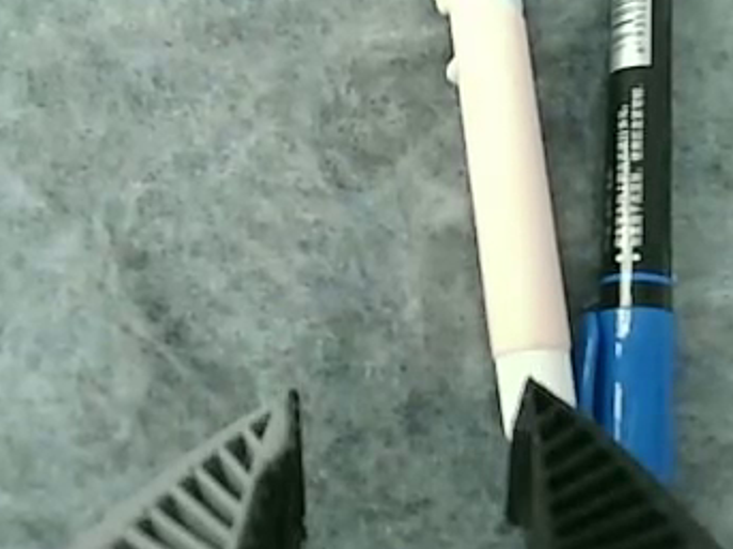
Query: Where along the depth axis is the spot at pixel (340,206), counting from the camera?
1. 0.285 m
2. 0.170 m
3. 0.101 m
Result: 2.
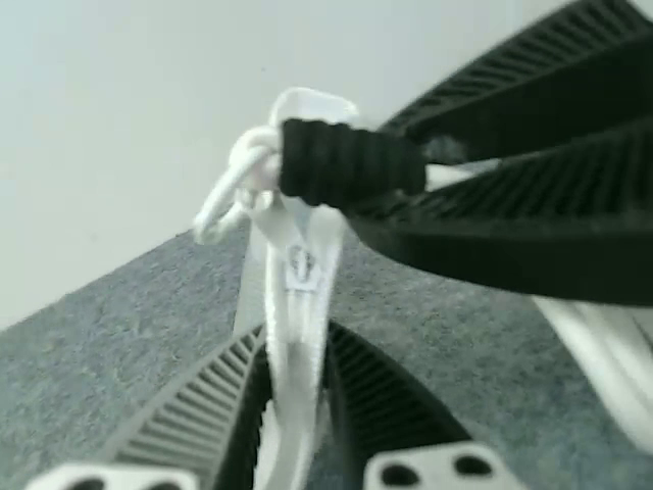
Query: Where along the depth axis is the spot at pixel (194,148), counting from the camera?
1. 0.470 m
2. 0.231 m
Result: 1.
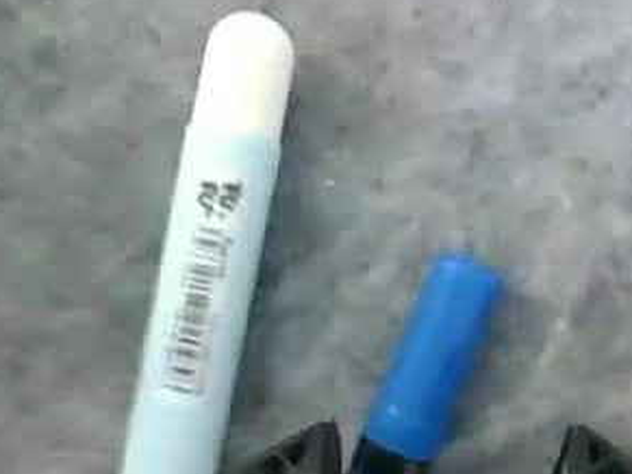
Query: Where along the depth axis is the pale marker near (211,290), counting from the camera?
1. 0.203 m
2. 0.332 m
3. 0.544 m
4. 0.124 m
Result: 4.
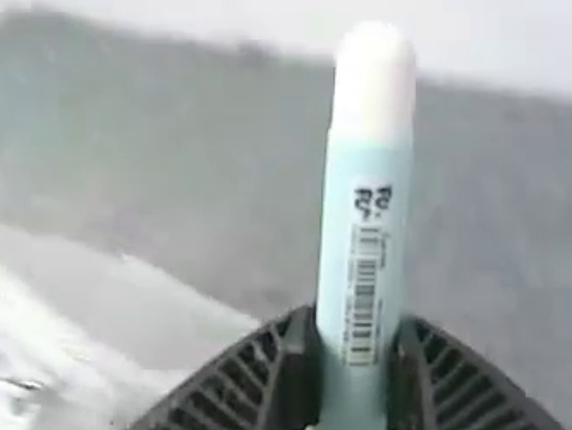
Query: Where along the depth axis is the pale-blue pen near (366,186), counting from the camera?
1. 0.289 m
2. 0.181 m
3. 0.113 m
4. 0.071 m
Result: 3.
